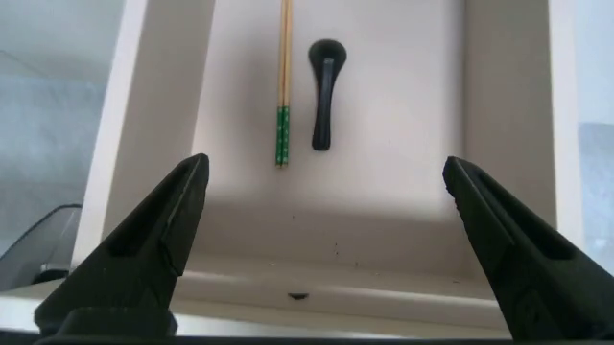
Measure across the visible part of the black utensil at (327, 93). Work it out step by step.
True span ~ 13.9 cm
Edge pixels: (327, 39), (327, 149)
Apparent span = 149 - 39 = 110 px
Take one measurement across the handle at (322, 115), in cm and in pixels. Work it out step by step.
True span ~ 11.2 cm
Edge pixels: (321, 150), (325, 60)
Apparent span = sqrt((325 - 321)**2 + (150 - 60)**2) = 90 px
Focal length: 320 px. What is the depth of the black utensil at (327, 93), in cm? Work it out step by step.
Distance = focal length * true span / apparent span = 320 * 13.9 / 110 = 40.4 cm
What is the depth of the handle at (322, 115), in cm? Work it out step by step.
Distance = focal length * true span / apparent span = 320 * 11.2 / 90 = 39.8 cm
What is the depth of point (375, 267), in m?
0.351
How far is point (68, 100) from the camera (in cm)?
85.5
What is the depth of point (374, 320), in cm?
22.0
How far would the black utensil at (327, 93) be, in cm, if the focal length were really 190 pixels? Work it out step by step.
Distance = focal length * true span / apparent span = 190 * 13.9 / 110 = 24.0 cm
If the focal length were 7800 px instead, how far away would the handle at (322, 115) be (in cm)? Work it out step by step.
Distance = focal length * true span / apparent span = 7800 * 11.2 / 90 = 970.7 cm
